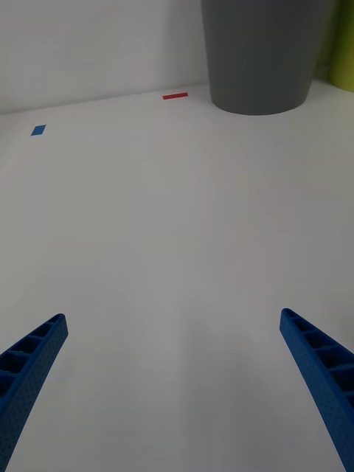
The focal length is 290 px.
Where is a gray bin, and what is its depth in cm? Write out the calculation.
Location: (250, 56)
Edges: (207, 57), (317, 57)
Apparent span = 317 − 207 = 110 px
Real span ≈ 15.4 cm
Depth = focal length × real span ÷ apparent span = 290 × 15.4 ÷ 110 = 40.6 cm
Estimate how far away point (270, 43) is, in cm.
36.3
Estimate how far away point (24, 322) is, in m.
0.210
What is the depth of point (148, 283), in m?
0.226
